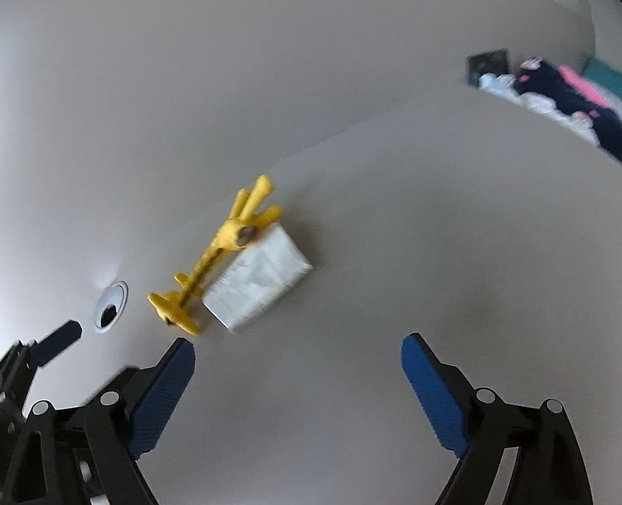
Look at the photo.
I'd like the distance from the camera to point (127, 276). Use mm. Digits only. 270
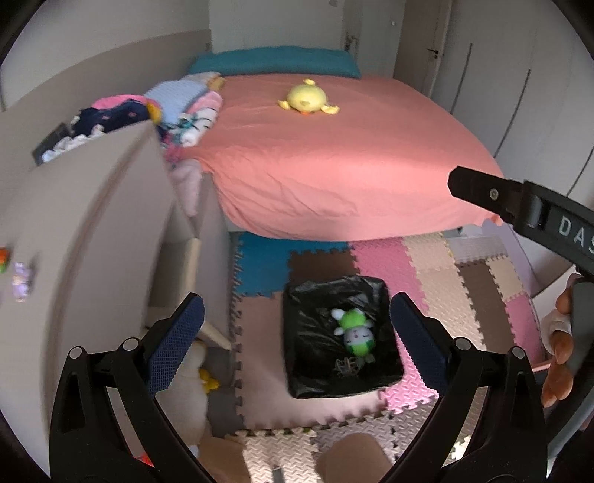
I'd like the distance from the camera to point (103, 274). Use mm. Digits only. 184
